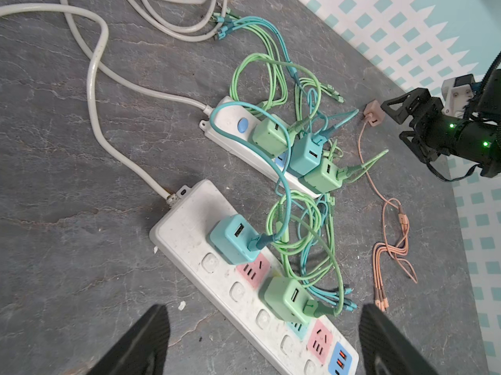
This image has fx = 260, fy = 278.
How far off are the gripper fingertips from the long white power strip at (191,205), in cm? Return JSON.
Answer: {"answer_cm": 18.8}
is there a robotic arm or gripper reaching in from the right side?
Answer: yes, a black one
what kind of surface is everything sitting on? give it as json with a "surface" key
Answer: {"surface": "dark grey, stone-look surface"}
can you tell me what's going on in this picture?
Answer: two white power strips with green and blue adapters and tangled cables lie on a dark grey surface, with a black robotic gripper at the right near a pinkish-orange charger and cable.
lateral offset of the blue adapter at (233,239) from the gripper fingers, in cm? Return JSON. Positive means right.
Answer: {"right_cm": -2.3}
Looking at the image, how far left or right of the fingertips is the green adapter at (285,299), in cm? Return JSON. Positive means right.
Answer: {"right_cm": 2.5}
